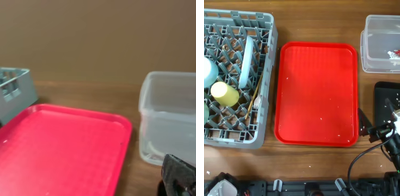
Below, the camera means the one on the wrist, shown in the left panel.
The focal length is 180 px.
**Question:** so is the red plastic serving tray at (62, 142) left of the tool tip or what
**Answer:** yes

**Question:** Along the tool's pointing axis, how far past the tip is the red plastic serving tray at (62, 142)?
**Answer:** Projected onto the approach axis, the distance from the fingertips to the red plastic serving tray at (62, 142) comes to 23.9 centimeters.

